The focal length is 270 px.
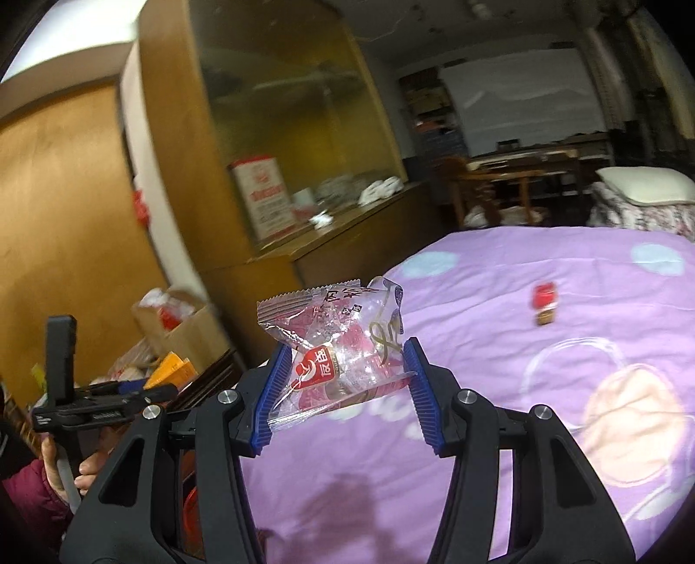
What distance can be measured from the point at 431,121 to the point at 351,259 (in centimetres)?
316.7

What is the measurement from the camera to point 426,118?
2.97 meters

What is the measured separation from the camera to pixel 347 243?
29.14 inches

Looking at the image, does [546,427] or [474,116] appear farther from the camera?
[474,116]

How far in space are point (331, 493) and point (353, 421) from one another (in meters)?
0.11

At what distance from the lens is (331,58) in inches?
43.70

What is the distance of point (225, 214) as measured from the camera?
2.079 feet

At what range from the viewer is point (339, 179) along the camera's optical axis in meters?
1.44

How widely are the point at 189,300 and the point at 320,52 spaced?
1374 mm

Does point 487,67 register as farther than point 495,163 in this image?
Yes

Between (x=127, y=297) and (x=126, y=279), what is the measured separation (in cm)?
7.9

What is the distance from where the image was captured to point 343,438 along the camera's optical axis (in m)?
0.28

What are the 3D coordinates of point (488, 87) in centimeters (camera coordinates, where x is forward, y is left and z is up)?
(224.3, -164.0, 224.7)

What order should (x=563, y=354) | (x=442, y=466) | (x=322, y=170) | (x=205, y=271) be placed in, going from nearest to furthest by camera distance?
(x=442, y=466) < (x=563, y=354) < (x=205, y=271) < (x=322, y=170)

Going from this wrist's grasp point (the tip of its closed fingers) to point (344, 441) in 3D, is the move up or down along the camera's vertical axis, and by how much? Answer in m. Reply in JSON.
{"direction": "down", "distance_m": 0.160}

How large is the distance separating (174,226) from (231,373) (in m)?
0.58

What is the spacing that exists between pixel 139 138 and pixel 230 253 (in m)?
0.82

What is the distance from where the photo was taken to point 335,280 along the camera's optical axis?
2.259ft

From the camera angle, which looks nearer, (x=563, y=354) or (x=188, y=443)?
(x=188, y=443)

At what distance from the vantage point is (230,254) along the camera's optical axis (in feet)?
2.29

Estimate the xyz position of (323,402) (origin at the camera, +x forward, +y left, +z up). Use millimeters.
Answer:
(93, 9, -47)

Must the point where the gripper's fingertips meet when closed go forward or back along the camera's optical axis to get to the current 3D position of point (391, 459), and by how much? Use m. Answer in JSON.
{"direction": "forward", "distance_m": 0.106}

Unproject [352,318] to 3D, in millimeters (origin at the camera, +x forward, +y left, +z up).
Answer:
(119, -2, -18)

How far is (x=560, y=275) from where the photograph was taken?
1.287 ft

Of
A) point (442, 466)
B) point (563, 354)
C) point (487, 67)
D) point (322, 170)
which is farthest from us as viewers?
point (487, 67)

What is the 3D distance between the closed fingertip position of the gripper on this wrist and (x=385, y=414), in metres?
0.22

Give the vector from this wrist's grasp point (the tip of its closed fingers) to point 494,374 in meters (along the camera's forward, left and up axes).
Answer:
(0.155, -0.182, -0.085)
